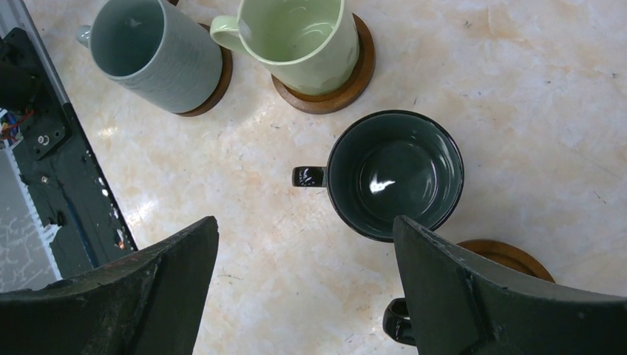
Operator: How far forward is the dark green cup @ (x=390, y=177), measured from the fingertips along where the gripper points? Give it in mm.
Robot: 111 millimetres
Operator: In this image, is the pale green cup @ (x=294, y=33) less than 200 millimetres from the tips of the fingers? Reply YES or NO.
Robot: NO
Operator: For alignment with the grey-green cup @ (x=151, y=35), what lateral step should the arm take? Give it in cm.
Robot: 16.6 centimetres left
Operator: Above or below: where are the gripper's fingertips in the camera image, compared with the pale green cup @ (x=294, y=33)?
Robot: below
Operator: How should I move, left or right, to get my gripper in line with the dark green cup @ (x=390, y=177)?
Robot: right
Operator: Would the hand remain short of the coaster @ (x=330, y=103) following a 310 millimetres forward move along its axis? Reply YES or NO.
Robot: NO
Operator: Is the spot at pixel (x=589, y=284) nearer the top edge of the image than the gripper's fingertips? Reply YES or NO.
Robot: NO
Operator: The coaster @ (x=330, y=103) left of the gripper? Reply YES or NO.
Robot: NO
